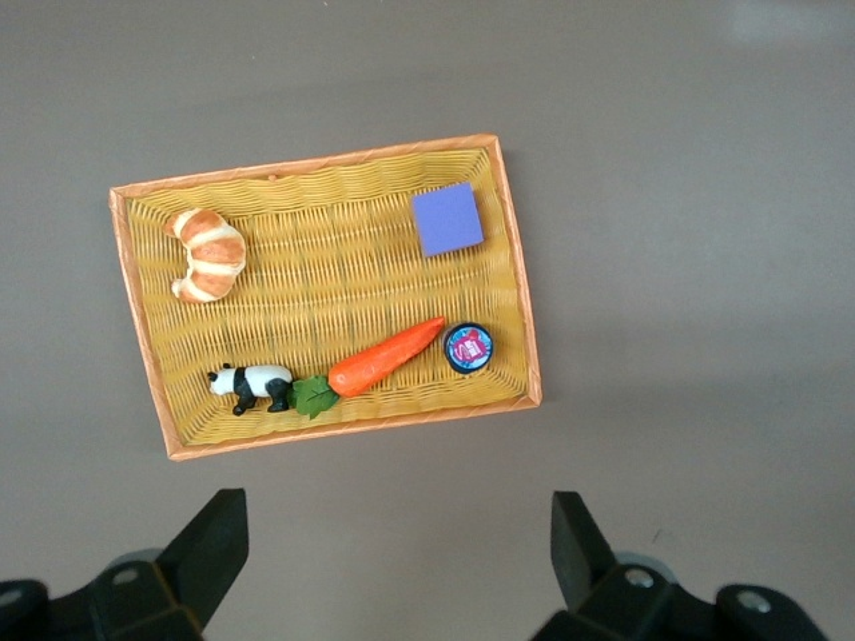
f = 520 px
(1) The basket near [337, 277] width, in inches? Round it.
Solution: 11in wide.
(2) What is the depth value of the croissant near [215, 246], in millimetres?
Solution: Close to 528mm.
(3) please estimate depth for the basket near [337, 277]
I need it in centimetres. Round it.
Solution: Approximately 58cm.
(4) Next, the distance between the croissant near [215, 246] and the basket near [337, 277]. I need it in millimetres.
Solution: Approximately 130mm.
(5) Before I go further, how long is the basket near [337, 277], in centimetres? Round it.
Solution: Best guess, 40cm.
